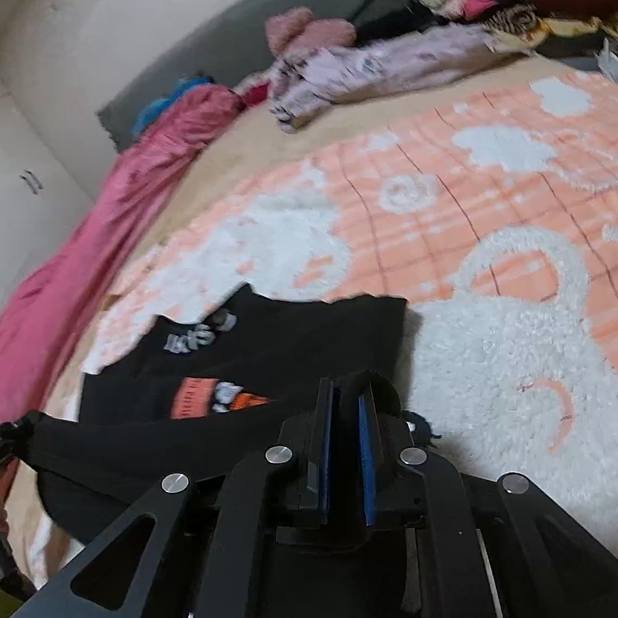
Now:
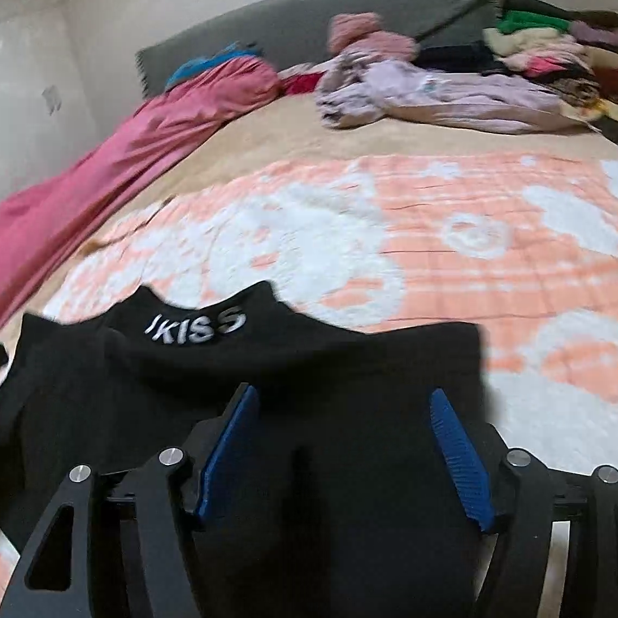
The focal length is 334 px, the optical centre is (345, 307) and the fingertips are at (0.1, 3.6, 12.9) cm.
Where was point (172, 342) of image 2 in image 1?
[187, 349]
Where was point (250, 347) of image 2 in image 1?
[238, 335]
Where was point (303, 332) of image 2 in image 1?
[272, 314]
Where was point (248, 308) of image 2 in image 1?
[235, 308]
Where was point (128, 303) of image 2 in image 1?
[150, 334]
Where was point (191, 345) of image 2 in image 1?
[201, 348]
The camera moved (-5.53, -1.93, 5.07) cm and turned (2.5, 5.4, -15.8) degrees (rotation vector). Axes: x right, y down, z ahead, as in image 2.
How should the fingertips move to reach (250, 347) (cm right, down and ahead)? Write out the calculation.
Match in image 1: (238, 335)
Lens distortion: small
Without the rotation = (238, 335) rotated by (-2.5, -5.4, 15.8) degrees = (196, 315)
Parallax in x = 196 - 250 = -54 px
Pixels from centre = 196 - 345 = -149 px
Depth = (focal length * move right - pixels from centre * move ahead) / parallax = (334 * (-5.53) - (-149) * 5.07) / (-54) = (-1847.02 - (-755.43)) / (-54) = -1091.59 / (-54) = 20.2 cm
Right of the camera ~ -5.9 cm
Down from the camera ~ 2.5 cm
Offset = (right, down, depth) - fingertips = (-5.9, 2.5, 20.2) - (0.1, 3.6, 12.9) = (-6.0, -1.1, 7.3) cm
Between the fingers? no
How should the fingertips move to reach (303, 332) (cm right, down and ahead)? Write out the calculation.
Match in image 1: (272, 314)
Lens distortion: small
Without the rotation = (272, 314) rotated by (-2.5, -5.4, 15.8) degrees = (237, 304)
Parallax in x = 237 - 303 = -66 px
Pixels from centre = 237 - 345 = -108 px
Depth = (focal length * move right - pixels from centre * move ahead) / parallax = (334 * (-5.53) - (-108) * 5.07) / (-66) = (-1847.02 - (-547.56)) / (-66) = -1299.46 / (-66) = 19.7 cm
Right of the camera = (x - centre x) * depth / focal length = (303 - 345) * 19.7 / 334 = -2.5 cm
Down from the camera = (y - centre y) * depth / focal length = (332 - 307) * 19.7 / 334 = 1.5 cm
Offset = (right, down, depth) - fingertips = (-2.5, 1.5, 19.7) - (0.1, 3.6, 12.9) = (-2.6, -2.1, 6.8) cm
Between the fingers? no
